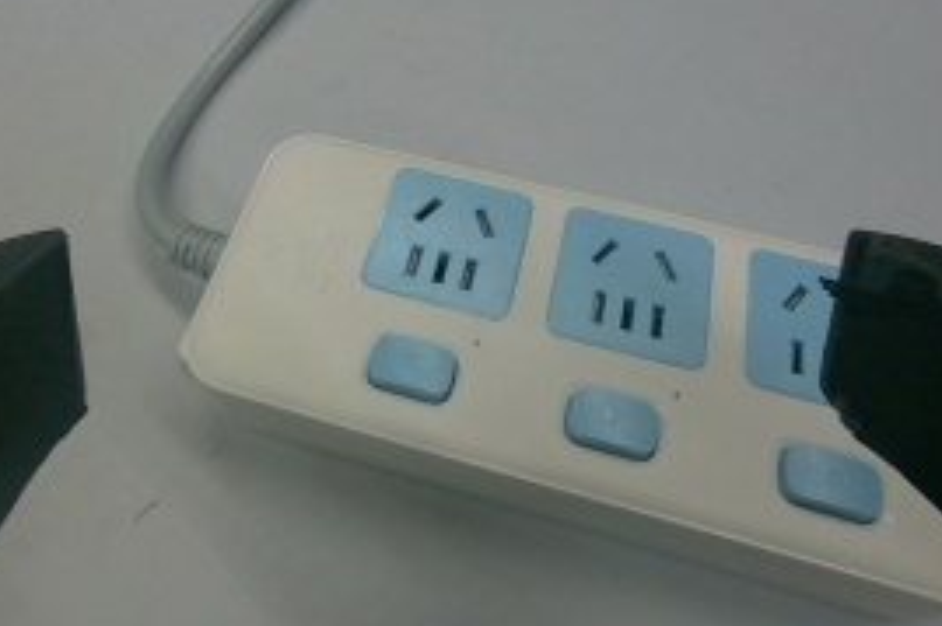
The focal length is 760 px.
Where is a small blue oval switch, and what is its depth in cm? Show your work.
Position in the image: (828, 480)
Edges: (821, 513), (839, 452)
Apparent span = sqrt((839 - 821)^2 + (513 - 452)^2) = 64 px
Real span ≈ 1.2 cm
Depth = focal length * real span / apparent span = 760 * 1.2 / 64 = 14.2 cm
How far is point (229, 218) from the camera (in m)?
0.217
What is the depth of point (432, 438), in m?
0.154
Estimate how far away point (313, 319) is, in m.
0.168
